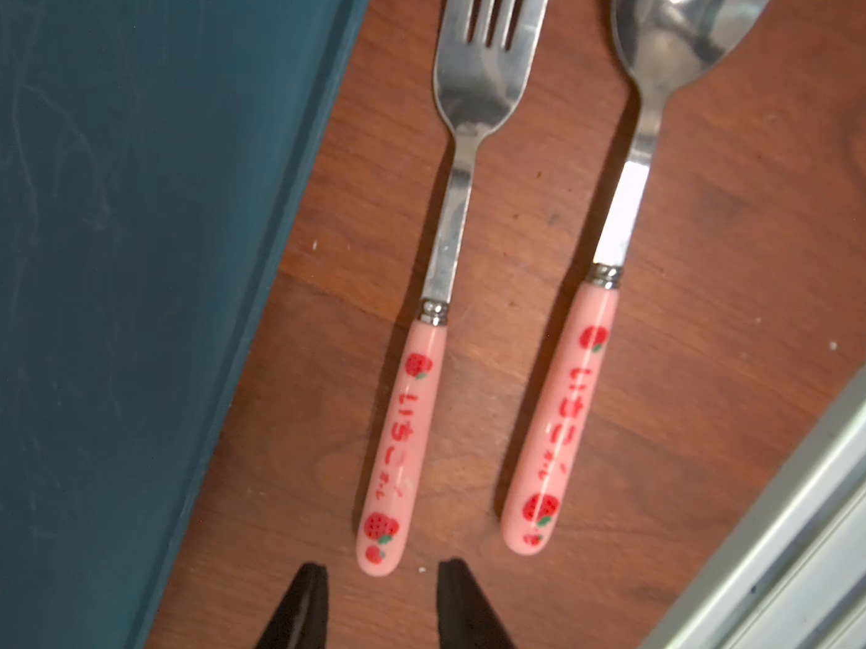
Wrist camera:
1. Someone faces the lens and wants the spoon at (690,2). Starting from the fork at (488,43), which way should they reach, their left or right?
Left
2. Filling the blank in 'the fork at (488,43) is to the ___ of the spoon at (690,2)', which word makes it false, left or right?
Right
